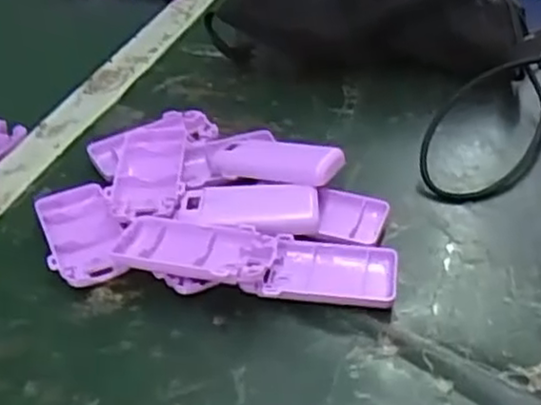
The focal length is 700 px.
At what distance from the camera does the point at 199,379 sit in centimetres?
38.0

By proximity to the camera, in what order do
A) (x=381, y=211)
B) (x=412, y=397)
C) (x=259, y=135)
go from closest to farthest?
(x=412, y=397) → (x=381, y=211) → (x=259, y=135)

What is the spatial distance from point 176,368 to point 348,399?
0.313ft

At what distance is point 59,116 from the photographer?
2.001 feet

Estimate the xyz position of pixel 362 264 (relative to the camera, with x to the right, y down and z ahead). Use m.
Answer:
(0.057, 0.038, 0.429)

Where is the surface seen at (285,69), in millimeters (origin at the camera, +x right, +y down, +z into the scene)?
(15, -128, 668)

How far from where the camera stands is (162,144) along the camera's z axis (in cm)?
52.2

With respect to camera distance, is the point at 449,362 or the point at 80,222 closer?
the point at 449,362

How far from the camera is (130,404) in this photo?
373mm

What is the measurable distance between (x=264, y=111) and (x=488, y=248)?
9.51 inches

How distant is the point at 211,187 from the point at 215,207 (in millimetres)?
24

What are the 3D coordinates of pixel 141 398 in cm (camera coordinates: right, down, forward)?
(-6.7, 10.3, 37.5)

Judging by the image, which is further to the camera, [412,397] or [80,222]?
[80,222]

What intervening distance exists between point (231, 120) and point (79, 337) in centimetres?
26.5

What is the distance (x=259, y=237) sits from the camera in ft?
1.400

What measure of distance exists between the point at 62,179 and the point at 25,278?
0.110 meters

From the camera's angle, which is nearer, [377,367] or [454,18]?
[377,367]

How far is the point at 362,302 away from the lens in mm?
401

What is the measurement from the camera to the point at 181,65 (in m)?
0.689

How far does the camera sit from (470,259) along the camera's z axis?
0.440 m

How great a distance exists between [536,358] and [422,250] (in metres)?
0.104

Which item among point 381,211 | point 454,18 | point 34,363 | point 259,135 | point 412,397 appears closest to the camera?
point 412,397

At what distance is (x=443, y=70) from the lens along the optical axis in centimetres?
61.3
